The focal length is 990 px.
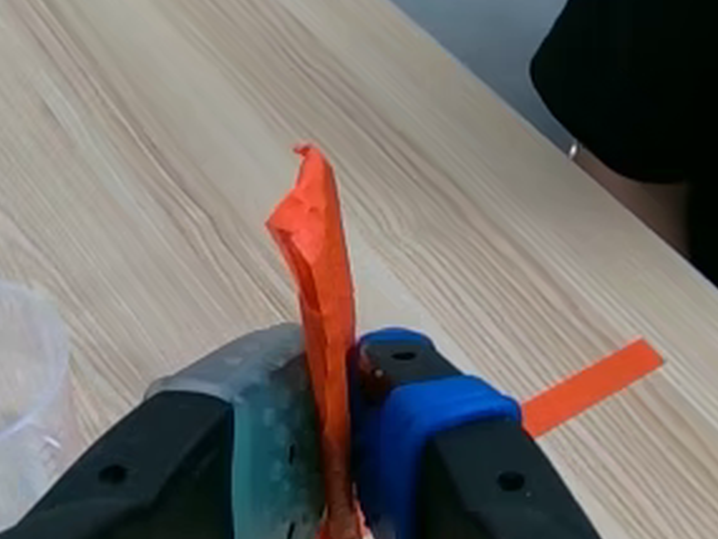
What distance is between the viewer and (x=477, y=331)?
1.733 ft

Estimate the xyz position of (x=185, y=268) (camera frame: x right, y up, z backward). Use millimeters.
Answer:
(-95, 0, -555)

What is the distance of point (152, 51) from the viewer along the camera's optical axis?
2.258 ft

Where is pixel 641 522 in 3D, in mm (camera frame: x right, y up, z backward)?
(133, -119, -450)

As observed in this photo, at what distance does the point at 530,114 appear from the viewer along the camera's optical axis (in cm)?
104.0

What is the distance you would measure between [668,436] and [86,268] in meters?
0.32

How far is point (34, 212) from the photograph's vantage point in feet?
1.91

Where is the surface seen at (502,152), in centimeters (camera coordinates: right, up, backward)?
(9.1, 7.4, -62.8)

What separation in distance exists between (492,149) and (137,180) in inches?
8.61

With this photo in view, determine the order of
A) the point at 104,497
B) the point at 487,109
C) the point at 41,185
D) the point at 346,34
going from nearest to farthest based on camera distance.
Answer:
1. the point at 104,497
2. the point at 41,185
3. the point at 487,109
4. the point at 346,34

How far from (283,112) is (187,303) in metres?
0.17

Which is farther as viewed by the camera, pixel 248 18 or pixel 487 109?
pixel 248 18

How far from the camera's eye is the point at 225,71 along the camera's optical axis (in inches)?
26.60

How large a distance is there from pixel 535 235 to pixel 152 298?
22.0cm

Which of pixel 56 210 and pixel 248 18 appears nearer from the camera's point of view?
pixel 56 210

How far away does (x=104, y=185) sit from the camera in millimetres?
599

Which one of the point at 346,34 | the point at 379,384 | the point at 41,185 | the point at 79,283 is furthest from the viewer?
the point at 346,34

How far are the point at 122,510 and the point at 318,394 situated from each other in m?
0.04

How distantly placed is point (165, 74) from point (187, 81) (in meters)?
0.02

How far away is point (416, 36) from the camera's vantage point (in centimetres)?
71.1

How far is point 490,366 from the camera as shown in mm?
512

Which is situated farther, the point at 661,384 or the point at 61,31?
the point at 61,31

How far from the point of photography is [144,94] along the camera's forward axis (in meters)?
0.66
